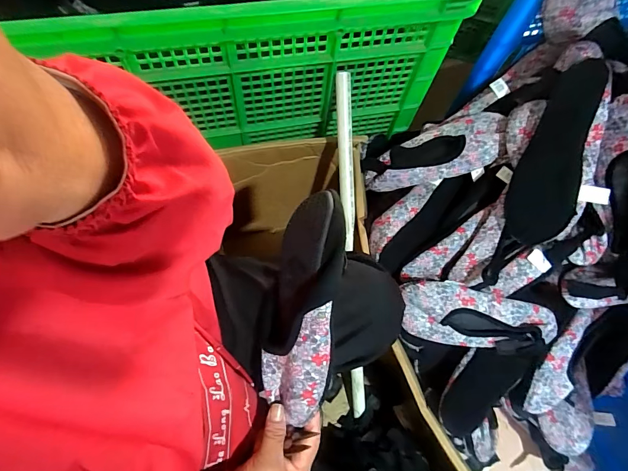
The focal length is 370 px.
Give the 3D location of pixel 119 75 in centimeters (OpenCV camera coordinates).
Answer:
(-9.5, -7.8, 17.9)

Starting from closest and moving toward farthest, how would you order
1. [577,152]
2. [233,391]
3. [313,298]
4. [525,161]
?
1. [313,298]
2. [233,391]
3. [577,152]
4. [525,161]

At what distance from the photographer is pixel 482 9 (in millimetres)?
1045

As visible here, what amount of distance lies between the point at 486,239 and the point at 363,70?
0.343 metres

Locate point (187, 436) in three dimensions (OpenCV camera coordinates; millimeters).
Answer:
(-106, 168, 307)

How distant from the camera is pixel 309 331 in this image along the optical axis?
1.130 feet

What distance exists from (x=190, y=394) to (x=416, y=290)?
0.383 m

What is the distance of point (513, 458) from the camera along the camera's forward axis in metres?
0.782

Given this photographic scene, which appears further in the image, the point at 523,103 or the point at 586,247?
the point at 523,103

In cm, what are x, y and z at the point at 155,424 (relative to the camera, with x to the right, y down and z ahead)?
(-11.9, 14.3, 27.7)

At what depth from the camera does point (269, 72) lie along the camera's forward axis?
578mm

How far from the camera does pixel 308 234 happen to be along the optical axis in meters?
0.359

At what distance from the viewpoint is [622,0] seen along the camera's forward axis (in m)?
0.638

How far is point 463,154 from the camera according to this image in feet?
2.064

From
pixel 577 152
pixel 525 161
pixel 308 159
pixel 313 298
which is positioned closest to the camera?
pixel 313 298

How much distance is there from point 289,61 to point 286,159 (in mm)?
194

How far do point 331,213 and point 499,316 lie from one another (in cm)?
39.2

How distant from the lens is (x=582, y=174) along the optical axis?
51.5 cm

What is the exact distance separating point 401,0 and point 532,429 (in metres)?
0.797

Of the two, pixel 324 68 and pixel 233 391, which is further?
pixel 324 68

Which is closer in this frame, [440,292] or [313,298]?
[313,298]

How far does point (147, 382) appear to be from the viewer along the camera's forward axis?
28.2 cm

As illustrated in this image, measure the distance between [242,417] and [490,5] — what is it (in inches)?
46.74
